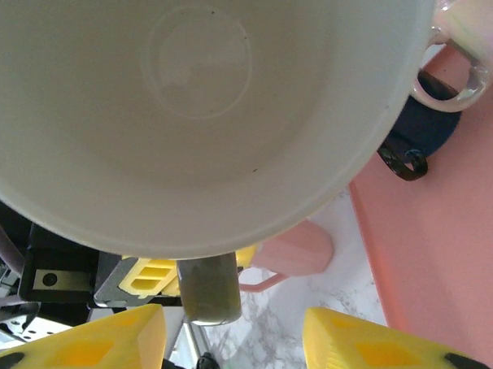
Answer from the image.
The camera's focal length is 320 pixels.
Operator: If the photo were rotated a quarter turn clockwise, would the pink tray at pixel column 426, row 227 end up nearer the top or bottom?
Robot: Bottom.
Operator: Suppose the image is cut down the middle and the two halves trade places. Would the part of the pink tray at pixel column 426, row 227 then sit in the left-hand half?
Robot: Yes.
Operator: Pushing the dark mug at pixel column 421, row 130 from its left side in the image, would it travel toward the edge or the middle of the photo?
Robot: The edge.
